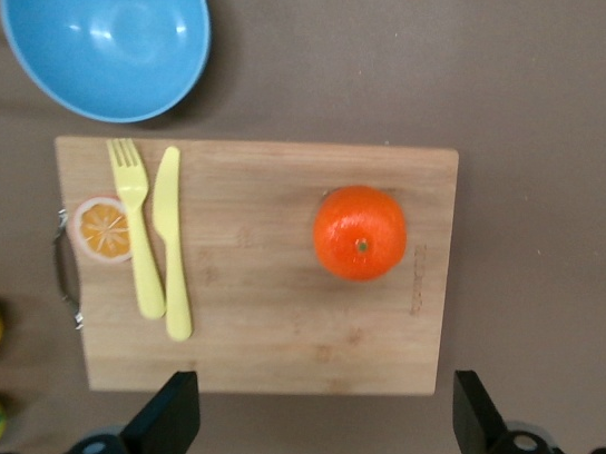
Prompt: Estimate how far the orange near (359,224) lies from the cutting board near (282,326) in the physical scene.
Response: They're about 14.2 cm apart.

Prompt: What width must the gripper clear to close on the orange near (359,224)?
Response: The orange near (359,224): about 7.0 cm.

